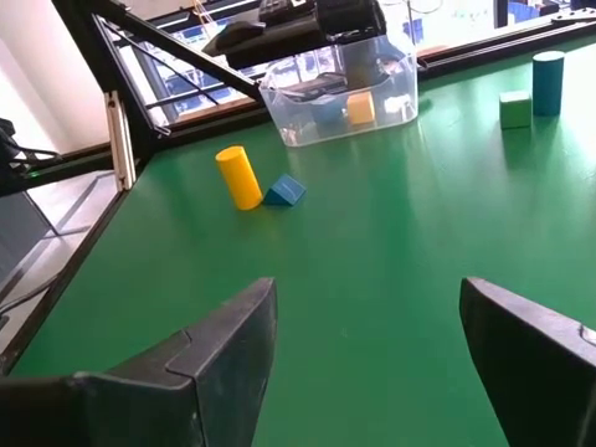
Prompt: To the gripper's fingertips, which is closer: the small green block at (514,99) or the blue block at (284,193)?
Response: The blue block

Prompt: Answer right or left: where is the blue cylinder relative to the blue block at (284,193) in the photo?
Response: Right

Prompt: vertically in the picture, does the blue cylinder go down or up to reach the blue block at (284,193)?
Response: Down

